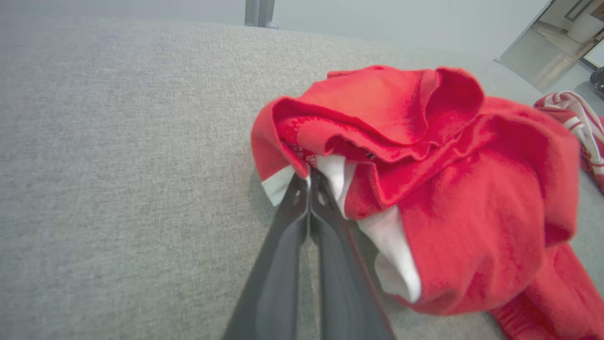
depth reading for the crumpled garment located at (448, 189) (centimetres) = 8.9
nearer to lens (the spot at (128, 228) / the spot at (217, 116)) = spot at (128, 228)
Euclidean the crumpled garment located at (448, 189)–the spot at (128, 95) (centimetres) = 20.0
